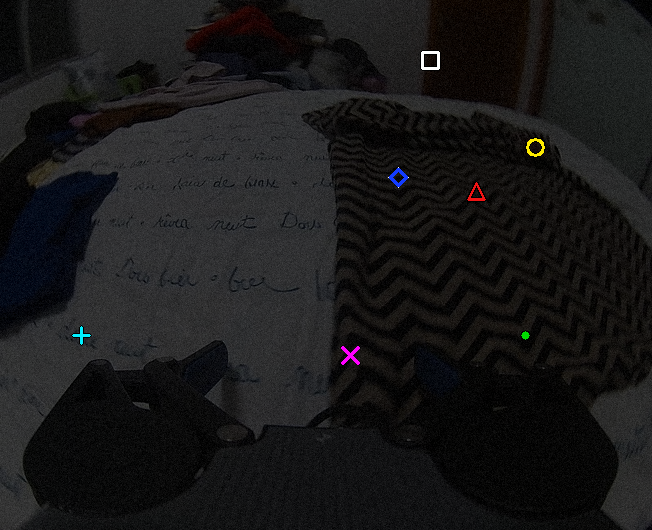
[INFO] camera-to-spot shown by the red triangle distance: 27.9 centimetres
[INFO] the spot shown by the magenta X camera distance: 15.2 centimetres
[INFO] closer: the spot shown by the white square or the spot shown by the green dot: the spot shown by the green dot
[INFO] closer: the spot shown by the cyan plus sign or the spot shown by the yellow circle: the spot shown by the cyan plus sign
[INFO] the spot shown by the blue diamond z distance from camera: 29.4 centimetres
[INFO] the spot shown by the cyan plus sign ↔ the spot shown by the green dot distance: 30.0 centimetres
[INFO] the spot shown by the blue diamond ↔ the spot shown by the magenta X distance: 20.9 centimetres
